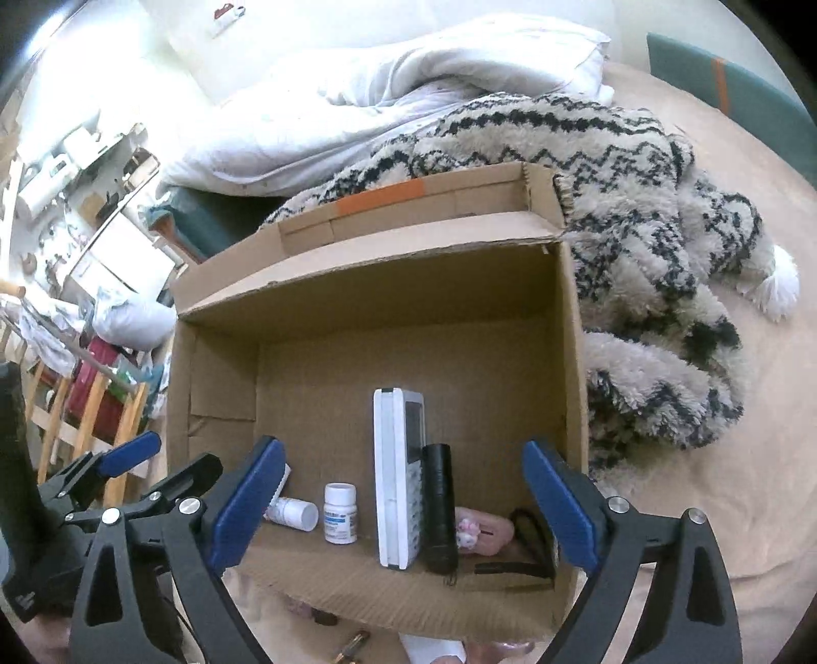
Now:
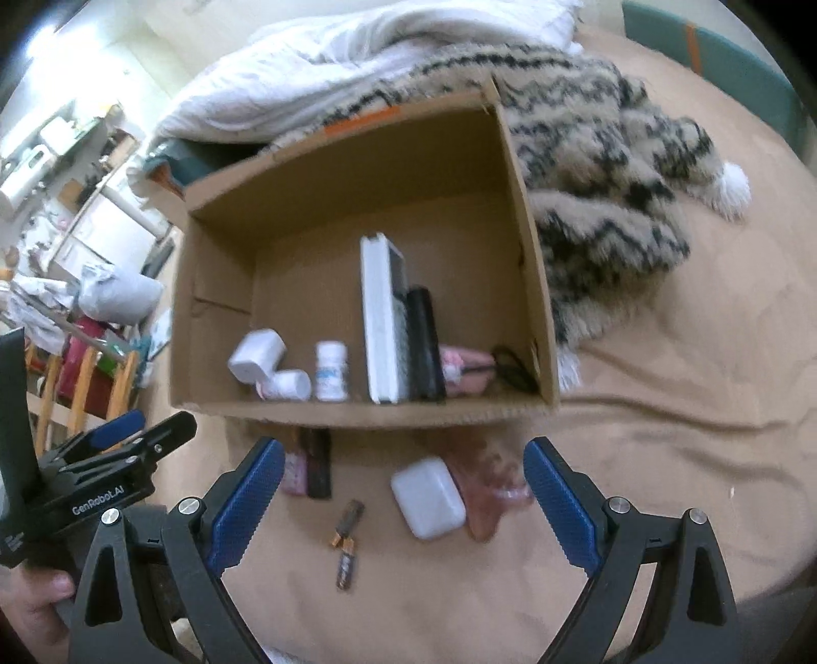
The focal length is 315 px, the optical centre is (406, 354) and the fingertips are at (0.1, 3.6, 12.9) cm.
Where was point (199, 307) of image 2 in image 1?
[195, 424]
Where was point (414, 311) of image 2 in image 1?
[431, 473]
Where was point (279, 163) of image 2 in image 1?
[281, 283]
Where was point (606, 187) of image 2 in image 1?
[664, 321]
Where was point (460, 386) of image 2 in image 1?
[473, 549]
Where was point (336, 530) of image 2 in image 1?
[339, 652]
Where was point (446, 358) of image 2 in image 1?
[462, 527]
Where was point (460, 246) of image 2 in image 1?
[490, 390]
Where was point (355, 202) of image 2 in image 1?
[370, 321]
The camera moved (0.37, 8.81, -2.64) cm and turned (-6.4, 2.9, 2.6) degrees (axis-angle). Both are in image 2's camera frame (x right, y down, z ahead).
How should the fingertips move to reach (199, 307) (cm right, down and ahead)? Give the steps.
Same point in image 1: (195, 424)
Lens distortion: too large to triangulate
Depth by eye ≈ 24.7 cm
Right of the camera ≈ -19.4 cm
Down from the camera ≈ -4.4 cm
Offset = (right, down, depth) - fingertips = (-19.4, -4.4, 24.7) - (0.1, 3.6, 12.9) = (-19.5, -8.0, 11.8) cm
Between the fingers? no
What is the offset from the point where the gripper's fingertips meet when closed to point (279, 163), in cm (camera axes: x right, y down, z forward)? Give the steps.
Same point in image 1: (281, 283)
Lens distortion: too large to triangulate
Depth by eye ≈ 19.1 cm
Right of the camera ≈ -9.5 cm
Down from the camera ≈ -14.4 cm
Offset = (right, down, depth) - fingertips = (-9.5, -14.4, 19.1) - (0.1, 3.6, 12.9) = (-9.6, -18.0, 6.2) cm
Between the fingers? no
